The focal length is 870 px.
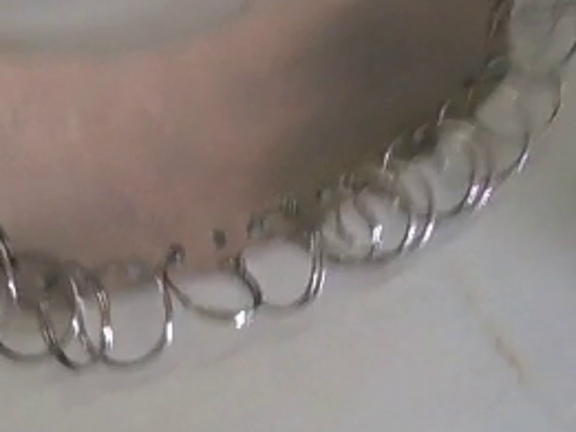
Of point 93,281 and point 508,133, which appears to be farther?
point 508,133

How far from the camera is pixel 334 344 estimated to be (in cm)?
20.8

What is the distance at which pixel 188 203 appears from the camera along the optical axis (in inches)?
7.76

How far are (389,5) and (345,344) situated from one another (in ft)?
0.28

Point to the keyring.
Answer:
[177,115]

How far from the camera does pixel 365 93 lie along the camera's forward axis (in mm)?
216

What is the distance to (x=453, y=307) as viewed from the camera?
0.22 meters

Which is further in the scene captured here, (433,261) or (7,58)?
(433,261)

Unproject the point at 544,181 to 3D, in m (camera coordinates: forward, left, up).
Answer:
(0.233, -0.066, 0.009)

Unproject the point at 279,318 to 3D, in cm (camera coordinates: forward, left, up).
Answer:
(20.3, 0.2, -2.4)

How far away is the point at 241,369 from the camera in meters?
0.20

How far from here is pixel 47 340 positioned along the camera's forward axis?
0.602ft

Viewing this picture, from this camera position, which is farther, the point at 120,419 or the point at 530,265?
the point at 530,265

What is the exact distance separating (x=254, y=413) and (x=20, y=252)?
0.211 ft

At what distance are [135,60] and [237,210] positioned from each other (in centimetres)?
4.1

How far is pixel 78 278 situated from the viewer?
18.6cm

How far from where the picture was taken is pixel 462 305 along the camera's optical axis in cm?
22.1

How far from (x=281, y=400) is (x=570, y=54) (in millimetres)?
121
